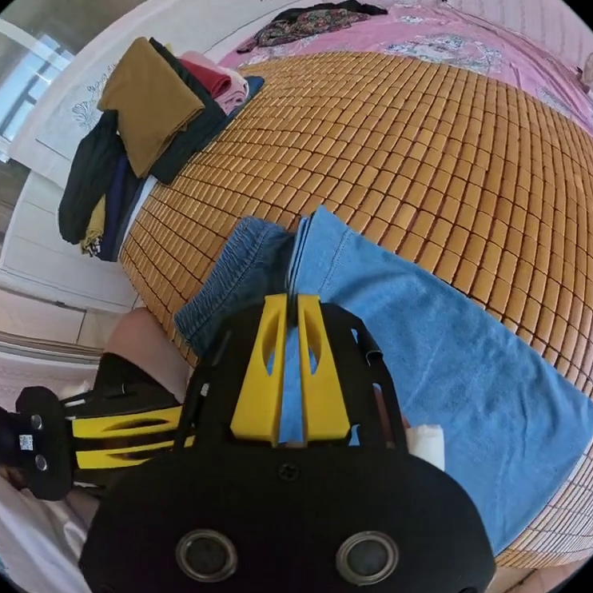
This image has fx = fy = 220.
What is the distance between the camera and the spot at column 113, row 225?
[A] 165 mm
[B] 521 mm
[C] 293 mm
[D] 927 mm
[B] 521 mm
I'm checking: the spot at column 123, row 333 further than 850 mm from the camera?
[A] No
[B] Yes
[A] No
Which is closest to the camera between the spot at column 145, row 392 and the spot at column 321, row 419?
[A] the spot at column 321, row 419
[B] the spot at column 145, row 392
[A] the spot at column 321, row 419
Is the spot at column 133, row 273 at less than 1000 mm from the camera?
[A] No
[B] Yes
[B] Yes
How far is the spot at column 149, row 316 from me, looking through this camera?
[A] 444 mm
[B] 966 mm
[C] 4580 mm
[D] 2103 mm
[A] 444 mm
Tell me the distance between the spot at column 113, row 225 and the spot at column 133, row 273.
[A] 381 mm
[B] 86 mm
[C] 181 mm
[C] 181 mm
